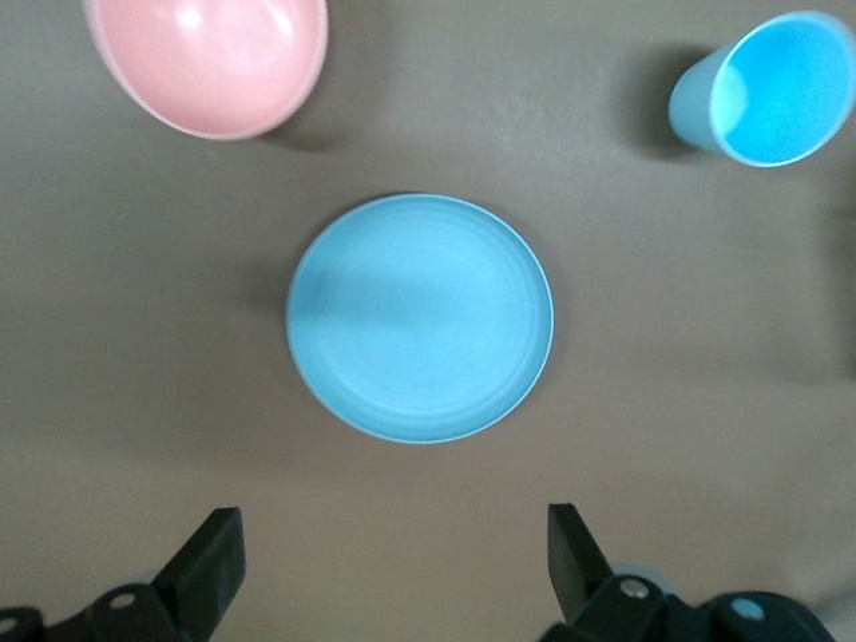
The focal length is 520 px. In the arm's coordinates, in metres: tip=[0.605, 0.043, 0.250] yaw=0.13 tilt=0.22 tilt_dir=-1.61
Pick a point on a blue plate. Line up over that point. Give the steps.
Blue plate: pixel (419, 318)
Going straight down, the gripper lands at: (425, 293)
Error right in the picture ≈ -0.006 m
Error up in the picture ≈ -0.021 m
Picture right, in the arm's axes = (cos(yaw), sin(yaw)) = (cos(0.13), sin(0.13)) = (0.992, 0.130)
Picture up, in the arm's axes = (-sin(yaw), cos(yaw)) = (-0.130, 0.992)
Move = error right × picture right + error up × picture up = -0.006 × (0.992, 0.130) + (-0.021) × (-0.130, 0.992) = (-0.003, -0.022) m
Goal = tip + move = (0.605, 0.043) + (-0.003, -0.022) = (0.602, 0.021) m
Length of the move = √((-0.003)² + (-0.022)²) = 0.022 m
Lined up before the move (within 0.02 m)? 0.022 ≥ 0.02, so no
